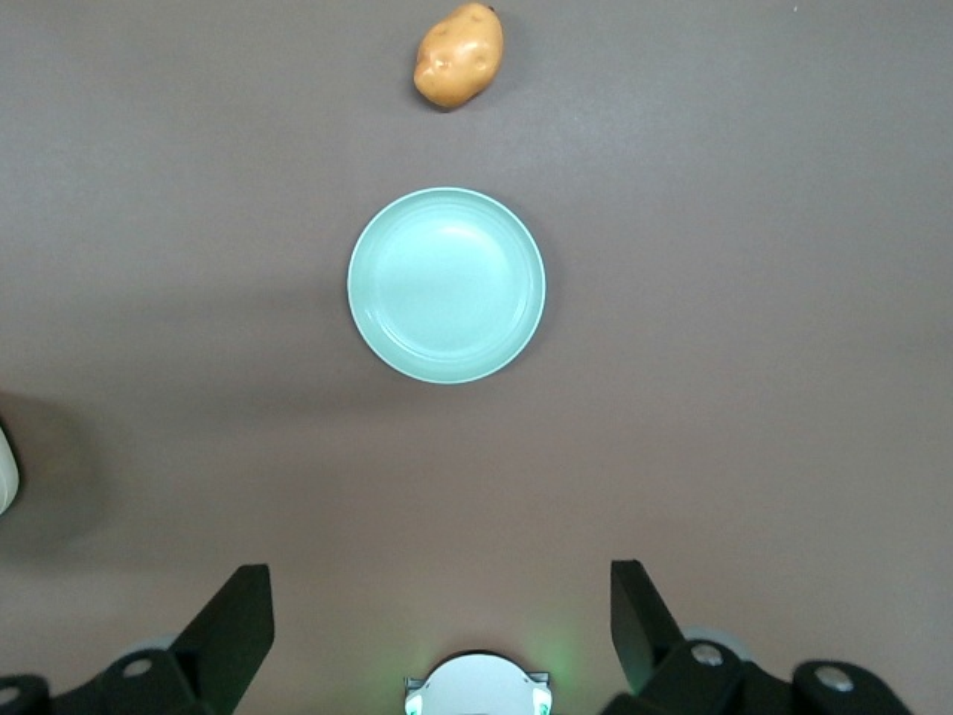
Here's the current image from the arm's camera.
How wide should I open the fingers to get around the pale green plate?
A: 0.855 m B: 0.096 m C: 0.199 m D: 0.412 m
C
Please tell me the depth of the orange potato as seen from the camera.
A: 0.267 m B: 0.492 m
B
